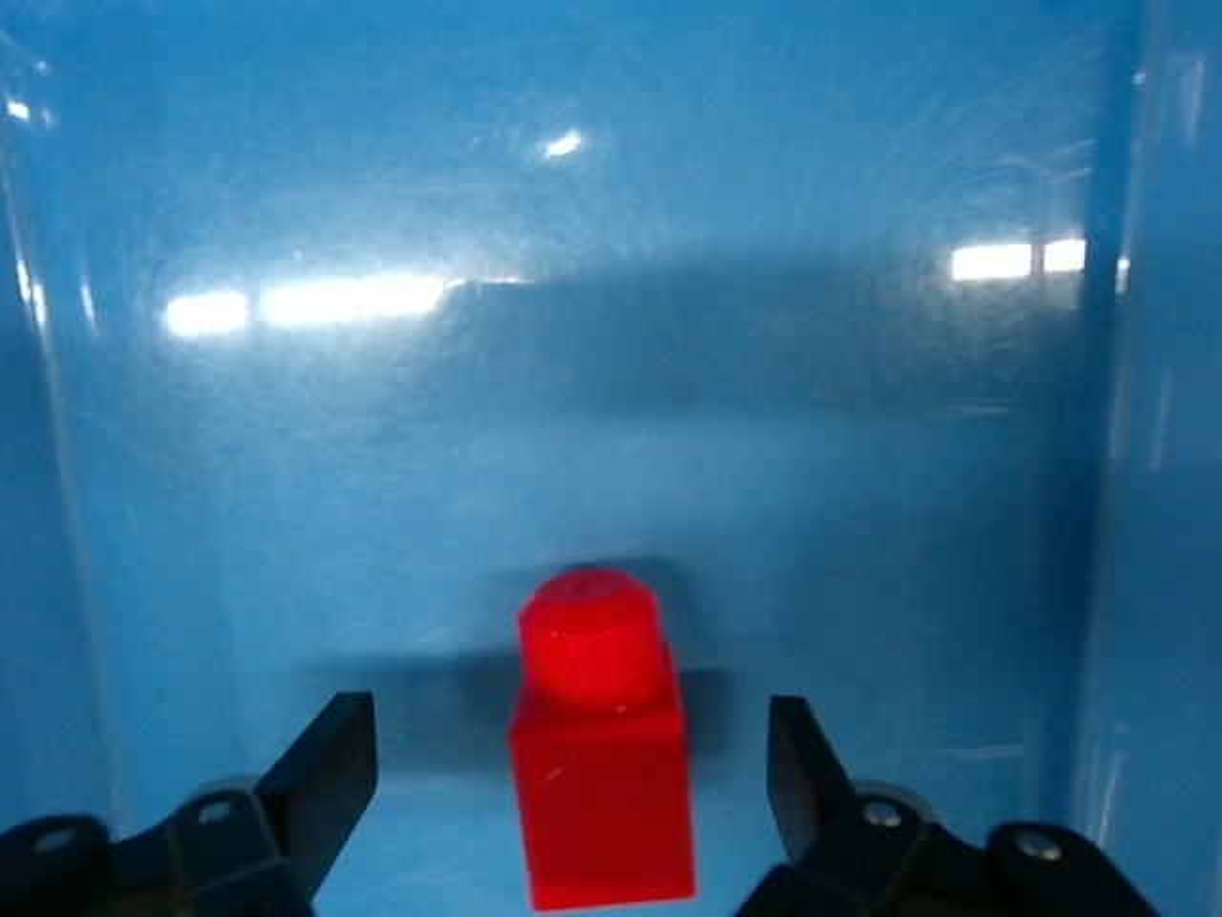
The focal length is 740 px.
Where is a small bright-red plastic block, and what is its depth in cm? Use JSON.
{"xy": [602, 774], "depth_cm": 13.0}
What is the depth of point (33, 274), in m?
0.14
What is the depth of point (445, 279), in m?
0.14
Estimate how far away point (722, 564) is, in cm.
15.5
